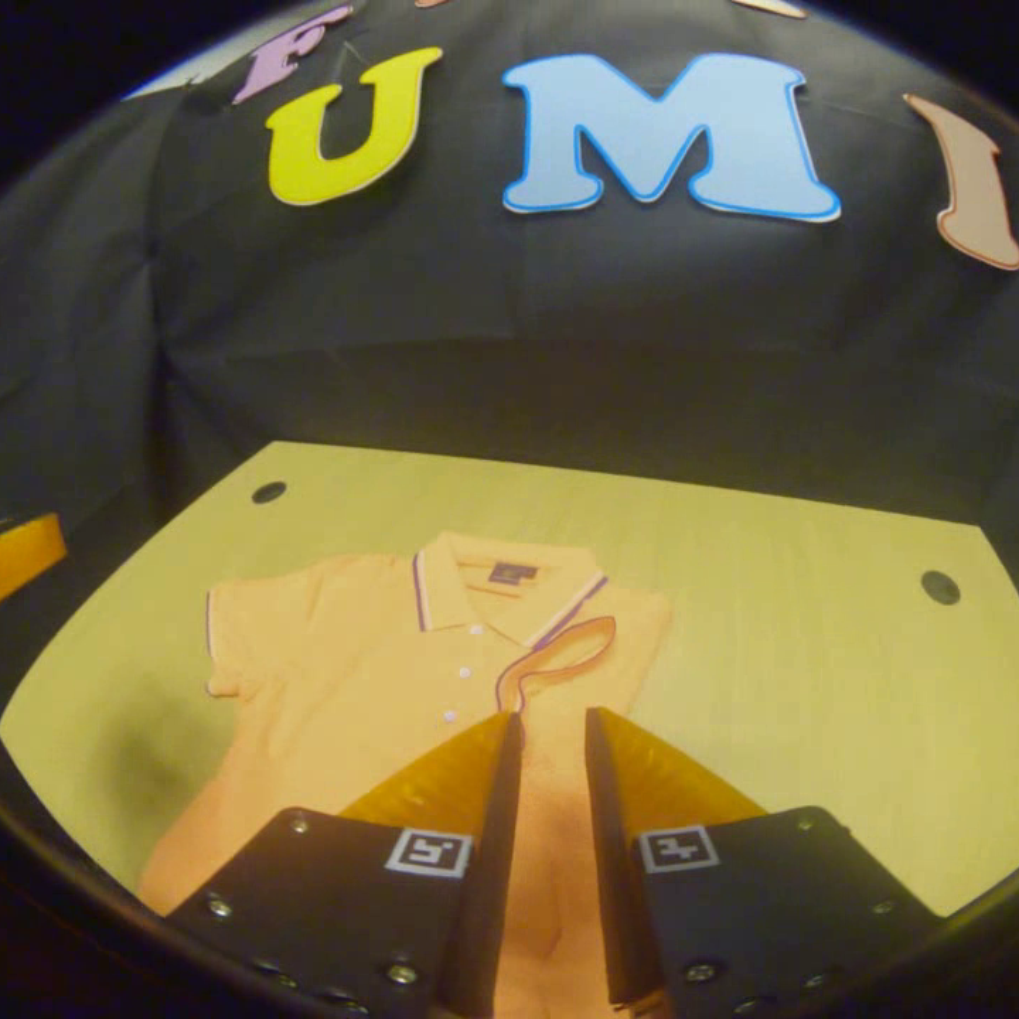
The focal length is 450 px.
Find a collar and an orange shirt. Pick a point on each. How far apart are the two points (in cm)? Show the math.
Collar: at (528, 620), depth ~ 36.7 cm
Orange shirt: at (377, 648), depth ~ 33.7 cm
Gap in the image plane ~ 12.5 cm
Depth gap = 36.7 - 33.7 = 3.0 cm
Total distance = sqrt(gap in the image plane**2 + depth gap**2) = sqrt(12.5**2 + 3.0**2) = 12.9 cm
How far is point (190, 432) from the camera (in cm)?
75.0
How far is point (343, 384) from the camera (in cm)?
62.8
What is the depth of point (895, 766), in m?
0.214
